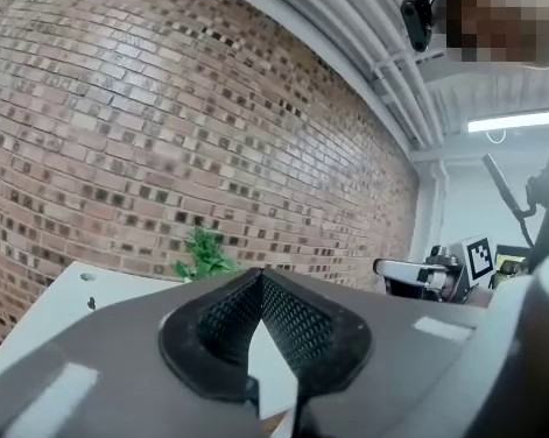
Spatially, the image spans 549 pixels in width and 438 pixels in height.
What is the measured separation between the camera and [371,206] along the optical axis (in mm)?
1578

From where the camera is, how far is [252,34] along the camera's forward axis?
0.660m

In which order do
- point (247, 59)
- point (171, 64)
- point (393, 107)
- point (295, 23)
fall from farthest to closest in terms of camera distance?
point (393, 107)
point (295, 23)
point (247, 59)
point (171, 64)

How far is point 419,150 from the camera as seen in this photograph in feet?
6.930

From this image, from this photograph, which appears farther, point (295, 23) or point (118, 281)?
point (295, 23)

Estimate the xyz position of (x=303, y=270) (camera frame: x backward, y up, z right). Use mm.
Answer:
(-1154, -339, 190)

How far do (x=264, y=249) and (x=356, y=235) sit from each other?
0.917 meters

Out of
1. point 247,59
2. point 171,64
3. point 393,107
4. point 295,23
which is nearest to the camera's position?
point 171,64

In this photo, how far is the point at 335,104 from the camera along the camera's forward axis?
3.645 ft

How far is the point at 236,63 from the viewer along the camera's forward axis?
65.9 centimetres

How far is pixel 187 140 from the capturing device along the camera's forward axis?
625 mm

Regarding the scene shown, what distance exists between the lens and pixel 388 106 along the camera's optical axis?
168.9cm

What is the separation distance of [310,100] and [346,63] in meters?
0.749

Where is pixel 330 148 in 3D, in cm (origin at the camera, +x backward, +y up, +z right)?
(-113.0, 47.5, 39.4)

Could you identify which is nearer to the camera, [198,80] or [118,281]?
[118,281]

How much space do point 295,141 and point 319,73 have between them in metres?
0.620

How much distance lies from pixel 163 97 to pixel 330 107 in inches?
42.40

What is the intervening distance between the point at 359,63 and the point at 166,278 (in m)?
2.498

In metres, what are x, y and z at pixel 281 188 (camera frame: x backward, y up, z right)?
(-0.942, 0.166, 0.039)

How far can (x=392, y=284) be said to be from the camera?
0.252m

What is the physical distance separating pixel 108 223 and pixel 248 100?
83.4 centimetres

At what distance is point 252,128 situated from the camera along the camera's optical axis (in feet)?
2.570
